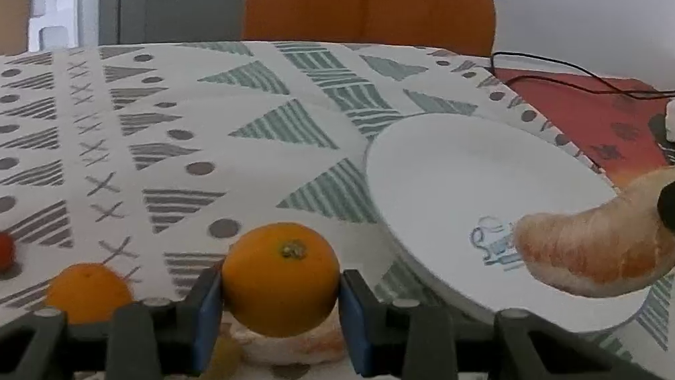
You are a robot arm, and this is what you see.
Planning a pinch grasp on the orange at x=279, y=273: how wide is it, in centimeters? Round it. 3 centimetres
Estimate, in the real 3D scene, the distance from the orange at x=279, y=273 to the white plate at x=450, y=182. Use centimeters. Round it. 23 centimetres
